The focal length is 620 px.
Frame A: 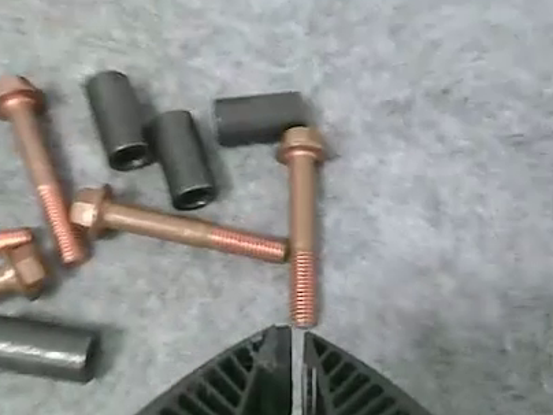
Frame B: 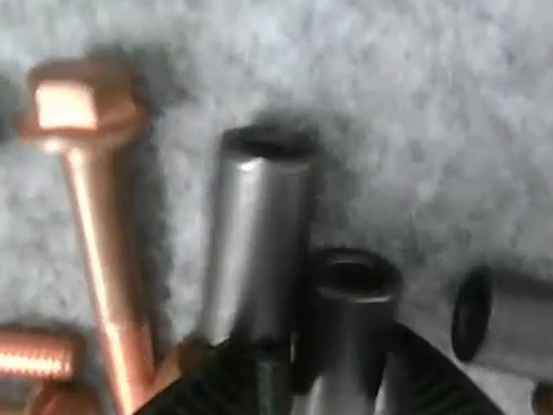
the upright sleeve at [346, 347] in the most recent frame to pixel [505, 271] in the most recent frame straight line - 0.03 meters
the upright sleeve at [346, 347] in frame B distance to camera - 0.10 meters
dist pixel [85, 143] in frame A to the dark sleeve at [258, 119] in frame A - 0.07 meters
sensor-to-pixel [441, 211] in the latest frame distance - 0.11 meters
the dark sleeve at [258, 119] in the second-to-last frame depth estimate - 0.24 meters
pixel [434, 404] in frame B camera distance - 0.10 meters
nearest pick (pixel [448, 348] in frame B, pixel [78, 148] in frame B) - pixel [78, 148] in frame B
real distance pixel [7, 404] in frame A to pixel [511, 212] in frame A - 0.20 meters
